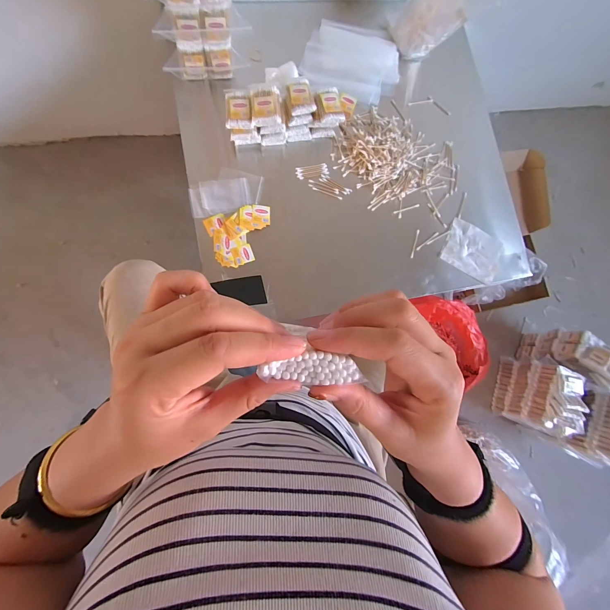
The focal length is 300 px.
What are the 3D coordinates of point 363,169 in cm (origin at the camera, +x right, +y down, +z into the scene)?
(13.5, -31.2, 67.7)

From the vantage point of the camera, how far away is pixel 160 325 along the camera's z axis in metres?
0.147

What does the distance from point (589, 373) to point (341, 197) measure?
3.182 feet

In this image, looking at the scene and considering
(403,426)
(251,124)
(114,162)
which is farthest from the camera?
(114,162)

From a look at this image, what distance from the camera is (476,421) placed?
3.466 feet

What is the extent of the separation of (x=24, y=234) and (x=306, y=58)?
1.032 m

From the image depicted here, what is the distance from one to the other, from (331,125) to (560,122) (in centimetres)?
140.9

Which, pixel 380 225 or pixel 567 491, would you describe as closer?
pixel 380 225

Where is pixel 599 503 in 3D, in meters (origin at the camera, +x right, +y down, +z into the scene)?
(0.976, 0.655, 1.054)

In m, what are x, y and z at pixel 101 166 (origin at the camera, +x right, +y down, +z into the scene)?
(-0.769, -0.526, 1.065)

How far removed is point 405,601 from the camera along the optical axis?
0.587 feet

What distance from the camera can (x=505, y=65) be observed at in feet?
4.953

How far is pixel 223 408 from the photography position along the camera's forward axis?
167mm

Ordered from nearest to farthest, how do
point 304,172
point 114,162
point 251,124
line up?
point 251,124
point 304,172
point 114,162

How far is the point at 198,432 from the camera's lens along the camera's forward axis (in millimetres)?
168

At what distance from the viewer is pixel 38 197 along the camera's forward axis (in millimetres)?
934

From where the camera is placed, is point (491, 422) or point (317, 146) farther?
point (491, 422)

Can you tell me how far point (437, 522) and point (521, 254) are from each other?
684mm

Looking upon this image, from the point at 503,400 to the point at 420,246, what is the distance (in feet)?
2.544

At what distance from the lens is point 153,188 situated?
1031 mm

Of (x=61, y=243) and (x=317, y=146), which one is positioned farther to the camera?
(x=61, y=243)

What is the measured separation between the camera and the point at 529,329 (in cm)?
120.4

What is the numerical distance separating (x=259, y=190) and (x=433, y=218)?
1.351ft
